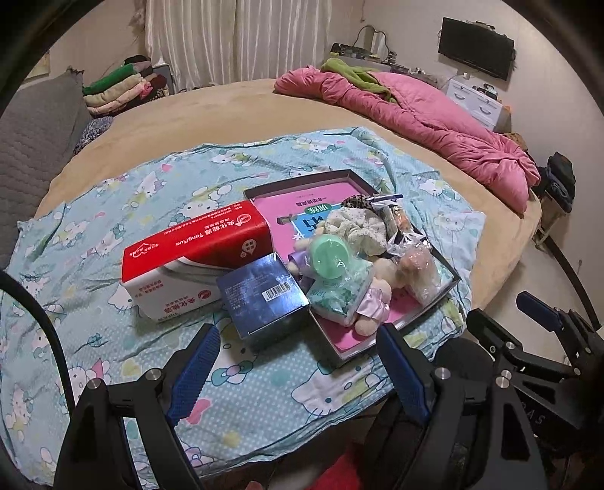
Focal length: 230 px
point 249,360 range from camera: 24.4 centimeters
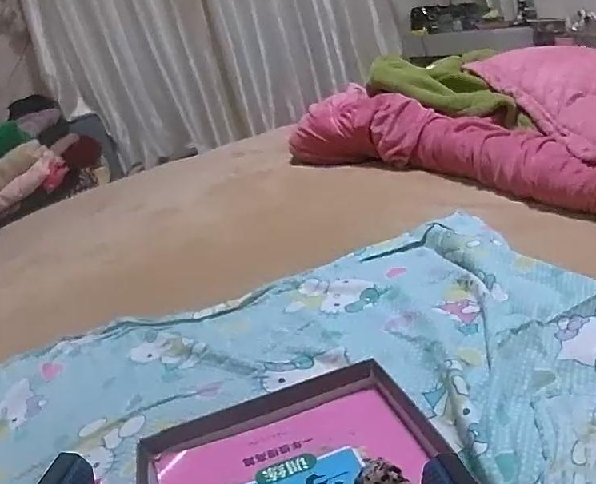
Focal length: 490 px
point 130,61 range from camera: 262.7 centimeters
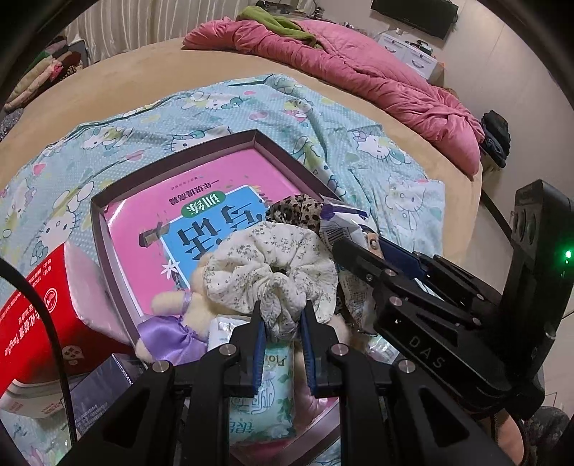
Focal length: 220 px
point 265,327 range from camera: 10.5 centimeters
